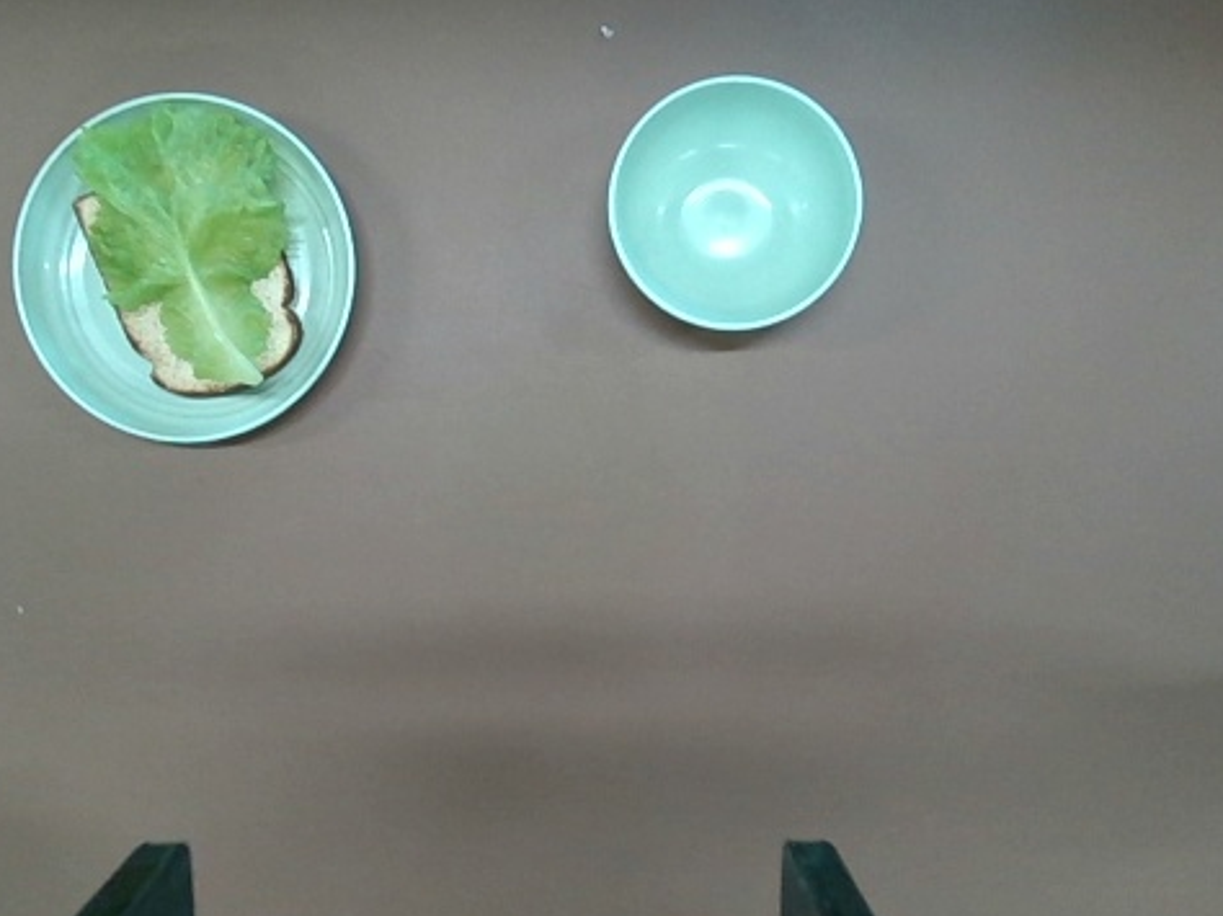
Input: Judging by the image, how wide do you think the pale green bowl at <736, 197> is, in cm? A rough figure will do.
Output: Somewhere near 14 cm.
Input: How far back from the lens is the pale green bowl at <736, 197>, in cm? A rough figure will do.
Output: It's about 57 cm away.
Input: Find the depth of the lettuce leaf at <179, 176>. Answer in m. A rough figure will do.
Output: It's about 0.56 m away.
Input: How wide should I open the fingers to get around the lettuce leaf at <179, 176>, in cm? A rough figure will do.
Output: My estimate is 11 cm.
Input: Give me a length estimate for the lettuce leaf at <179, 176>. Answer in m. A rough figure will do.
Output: I'd put the lettuce leaf at <179, 176> at 0.16 m.
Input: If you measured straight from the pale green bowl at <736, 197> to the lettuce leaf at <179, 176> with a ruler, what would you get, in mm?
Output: Looks like 316 mm.
